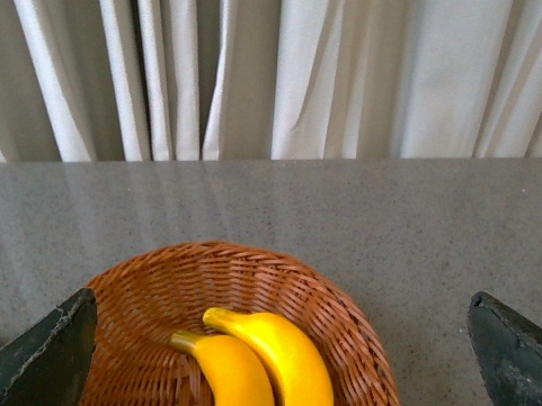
- depth from camera for point (x=9, y=107)
- 23.9 inches
- How long would a straight line from the brown basket at (x=139, y=289) to point (x=498, y=264) be?
- 13.6 inches
- Hey, which is nearer the camera, point (x=73, y=122) or the brown basket at (x=139, y=289)?
- the brown basket at (x=139, y=289)
- Compared to point (x=498, y=264), how much farther from the lens is point (x=427, y=180)?
- 5.3 inches
- Report the depth value at point (x=323, y=282).
- 13.1 inches
